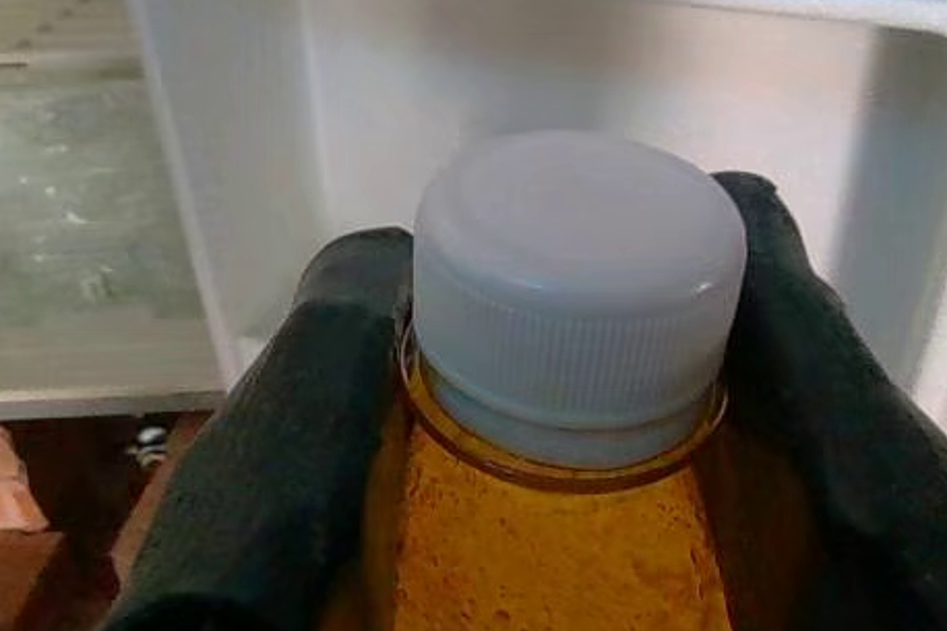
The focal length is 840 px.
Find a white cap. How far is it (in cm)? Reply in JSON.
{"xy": [577, 269], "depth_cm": 6.3}
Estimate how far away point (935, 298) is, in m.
0.268
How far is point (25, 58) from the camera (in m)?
0.576
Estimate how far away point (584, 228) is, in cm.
6.8
